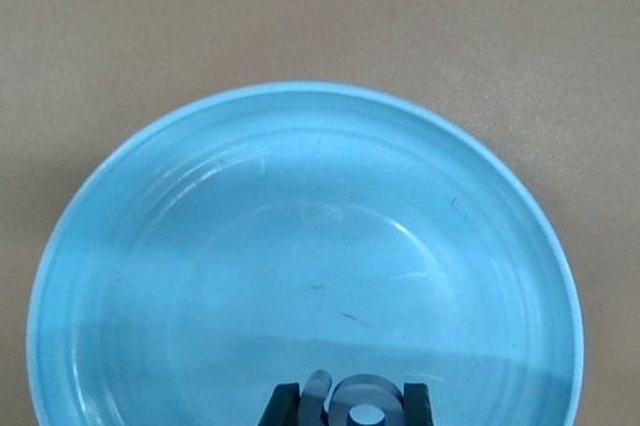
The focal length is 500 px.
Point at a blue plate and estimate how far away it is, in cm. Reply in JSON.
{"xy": [281, 233], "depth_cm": 18.8}
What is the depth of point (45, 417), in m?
0.177
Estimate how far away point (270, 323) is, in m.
0.193
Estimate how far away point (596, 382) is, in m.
0.204
